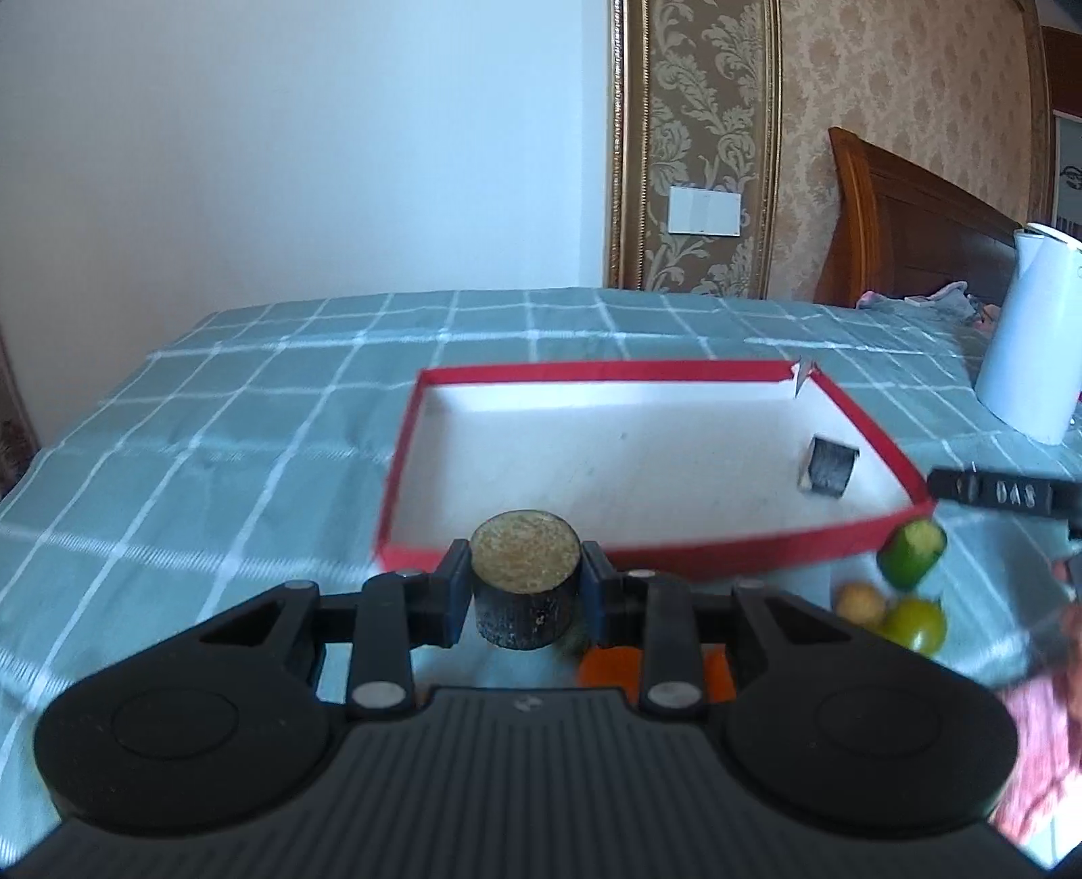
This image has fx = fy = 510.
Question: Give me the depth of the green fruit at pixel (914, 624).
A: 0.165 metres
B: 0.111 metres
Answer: A

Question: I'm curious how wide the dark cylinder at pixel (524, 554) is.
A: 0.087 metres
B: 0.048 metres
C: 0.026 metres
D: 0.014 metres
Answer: C

